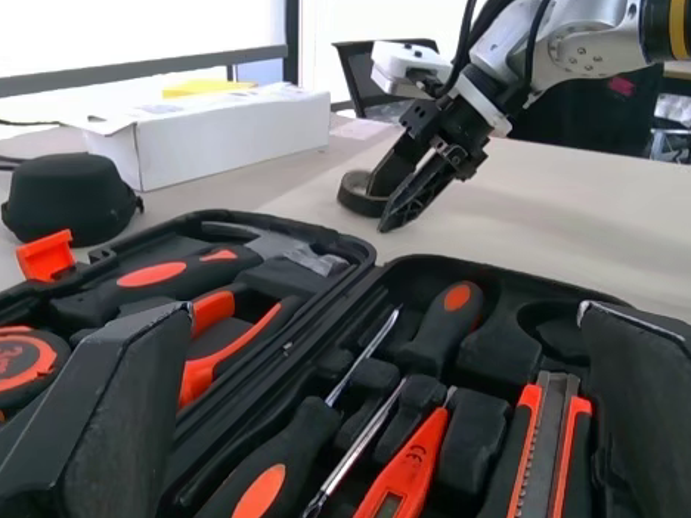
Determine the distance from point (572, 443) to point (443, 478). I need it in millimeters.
54 mm
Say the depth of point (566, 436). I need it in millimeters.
219 mm
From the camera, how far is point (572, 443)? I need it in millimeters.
217 mm
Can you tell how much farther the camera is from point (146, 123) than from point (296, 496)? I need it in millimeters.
334 mm
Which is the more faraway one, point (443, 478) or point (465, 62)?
Point (465, 62)
